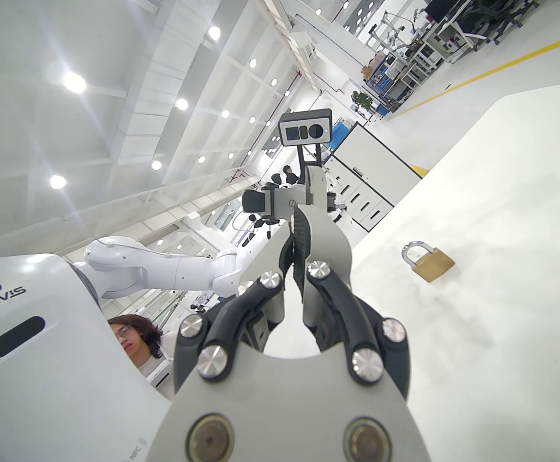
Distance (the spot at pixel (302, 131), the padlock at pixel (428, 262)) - 0.24 m
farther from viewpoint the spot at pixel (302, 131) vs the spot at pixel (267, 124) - the spot at pixel (267, 124)
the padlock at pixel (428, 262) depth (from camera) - 0.28 m
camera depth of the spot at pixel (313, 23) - 4.79 m
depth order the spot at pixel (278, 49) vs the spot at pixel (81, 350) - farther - the spot at pixel (278, 49)
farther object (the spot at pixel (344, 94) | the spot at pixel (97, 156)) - the spot at pixel (344, 94)
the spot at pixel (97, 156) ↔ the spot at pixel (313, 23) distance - 5.47 m
